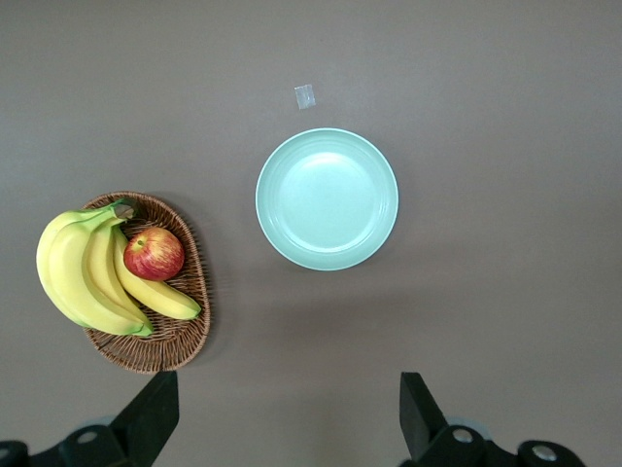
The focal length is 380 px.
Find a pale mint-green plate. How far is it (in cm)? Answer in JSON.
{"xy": [327, 187], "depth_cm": 53.8}
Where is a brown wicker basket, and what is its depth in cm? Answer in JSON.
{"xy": [176, 341], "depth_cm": 58.6}
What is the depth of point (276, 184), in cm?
53.5
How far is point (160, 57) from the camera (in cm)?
52.9
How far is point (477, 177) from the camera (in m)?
0.527
